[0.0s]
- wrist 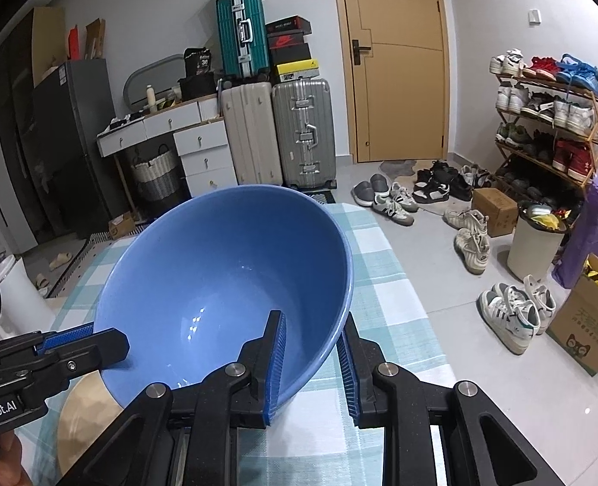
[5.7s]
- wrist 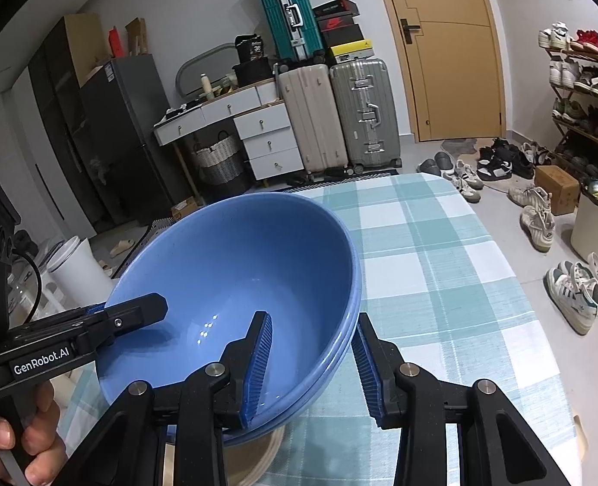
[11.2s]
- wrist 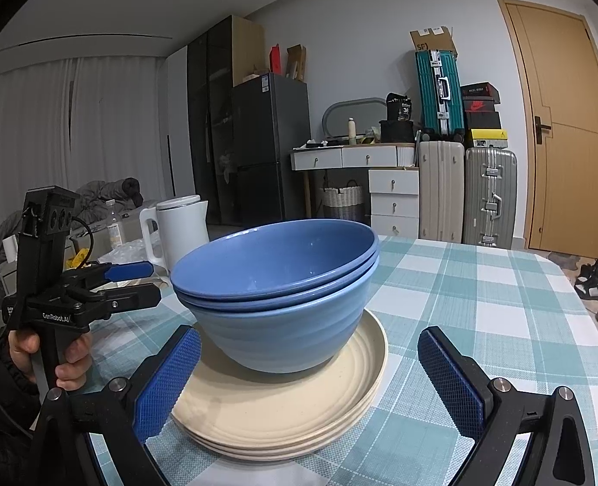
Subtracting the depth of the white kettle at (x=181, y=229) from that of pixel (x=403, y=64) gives 1.4m.
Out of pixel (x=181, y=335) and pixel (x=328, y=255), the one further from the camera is pixel (x=328, y=255).
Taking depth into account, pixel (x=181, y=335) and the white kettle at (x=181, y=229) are 0.7m apart.
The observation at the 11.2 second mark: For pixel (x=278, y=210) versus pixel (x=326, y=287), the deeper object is pixel (x=278, y=210).
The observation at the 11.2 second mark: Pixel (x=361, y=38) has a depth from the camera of 2.2m.
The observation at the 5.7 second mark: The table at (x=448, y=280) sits 0.3m from the camera.
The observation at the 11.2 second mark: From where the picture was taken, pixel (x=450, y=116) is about 1.5m away.
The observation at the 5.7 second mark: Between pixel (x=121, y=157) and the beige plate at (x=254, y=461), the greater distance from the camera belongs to pixel (x=121, y=157).
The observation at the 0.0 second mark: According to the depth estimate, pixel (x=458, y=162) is 2.4m from the camera.
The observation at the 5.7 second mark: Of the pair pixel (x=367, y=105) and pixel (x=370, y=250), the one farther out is pixel (x=367, y=105).
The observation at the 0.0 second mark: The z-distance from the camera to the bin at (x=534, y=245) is 0.8m.
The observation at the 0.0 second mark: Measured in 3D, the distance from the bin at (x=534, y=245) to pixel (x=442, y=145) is 2.1m.
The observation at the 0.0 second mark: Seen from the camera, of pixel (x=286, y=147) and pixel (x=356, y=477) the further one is pixel (x=286, y=147).
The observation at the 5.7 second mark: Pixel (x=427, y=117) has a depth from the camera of 2.2m.
